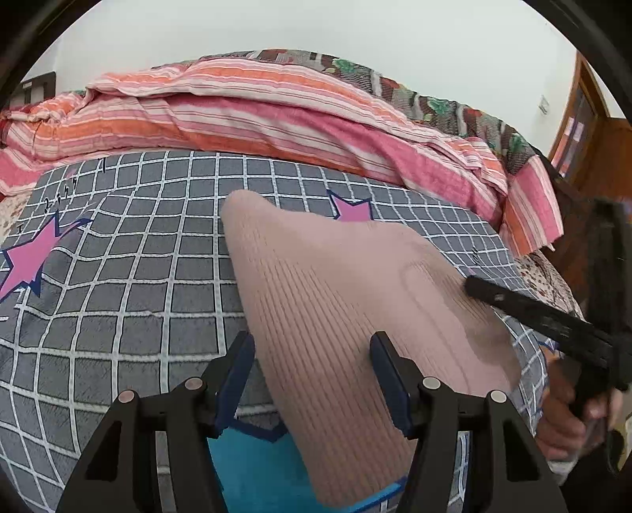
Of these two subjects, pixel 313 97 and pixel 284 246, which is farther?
pixel 313 97

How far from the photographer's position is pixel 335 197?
1.198 feet

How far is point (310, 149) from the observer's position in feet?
1.339

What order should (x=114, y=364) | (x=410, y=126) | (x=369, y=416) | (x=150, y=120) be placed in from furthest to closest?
(x=410, y=126) > (x=150, y=120) > (x=114, y=364) > (x=369, y=416)

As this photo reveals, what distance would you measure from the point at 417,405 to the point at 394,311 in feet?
0.284

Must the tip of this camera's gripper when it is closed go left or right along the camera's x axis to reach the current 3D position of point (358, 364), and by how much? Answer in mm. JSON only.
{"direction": "right", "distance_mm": 23}

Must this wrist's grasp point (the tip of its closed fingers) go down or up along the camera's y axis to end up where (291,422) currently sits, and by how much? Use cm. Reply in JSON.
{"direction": "down", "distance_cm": 4.0}

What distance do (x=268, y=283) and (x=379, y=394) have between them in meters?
0.098

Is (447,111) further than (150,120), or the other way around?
(447,111)

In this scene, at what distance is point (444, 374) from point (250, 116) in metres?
0.452

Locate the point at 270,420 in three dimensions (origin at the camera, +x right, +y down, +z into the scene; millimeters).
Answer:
(-27, 92, 132)

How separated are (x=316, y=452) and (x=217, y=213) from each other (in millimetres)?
284

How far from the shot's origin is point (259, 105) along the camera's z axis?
346 mm

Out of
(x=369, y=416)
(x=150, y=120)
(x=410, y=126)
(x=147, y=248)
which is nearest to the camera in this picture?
(x=369, y=416)

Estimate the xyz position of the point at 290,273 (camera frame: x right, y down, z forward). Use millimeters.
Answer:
(-15, -1, 165)

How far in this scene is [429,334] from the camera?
141 mm

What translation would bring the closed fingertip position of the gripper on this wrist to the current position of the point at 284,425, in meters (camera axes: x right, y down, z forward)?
(-0.017, 0.062, 0.002)

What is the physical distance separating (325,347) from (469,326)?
0.389 feet

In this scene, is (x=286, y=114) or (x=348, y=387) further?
(x=286, y=114)

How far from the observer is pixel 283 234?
0.658ft

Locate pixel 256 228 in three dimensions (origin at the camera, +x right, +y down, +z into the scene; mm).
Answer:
(-49, -40, 203)

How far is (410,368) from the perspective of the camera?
0.282 ft

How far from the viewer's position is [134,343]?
13.7cm

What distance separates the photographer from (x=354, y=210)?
368 mm

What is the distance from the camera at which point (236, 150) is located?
0.387 m

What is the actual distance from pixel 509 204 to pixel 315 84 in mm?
568

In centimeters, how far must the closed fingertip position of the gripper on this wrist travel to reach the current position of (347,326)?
2.0
